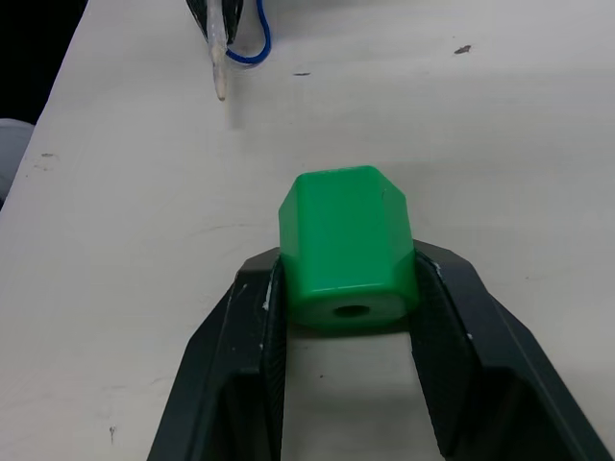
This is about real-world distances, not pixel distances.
What's the length of the vector from the spot at (61, 97) to the spot at (410, 84)? 13.8 centimeters.
What's the length of the vector from the block at (348, 252) to the spot at (339, 199)? 1.3 centimeters.
What's the length of the vector from the spot at (384, 199) to the spot at (251, 120)? 7.1 centimeters.
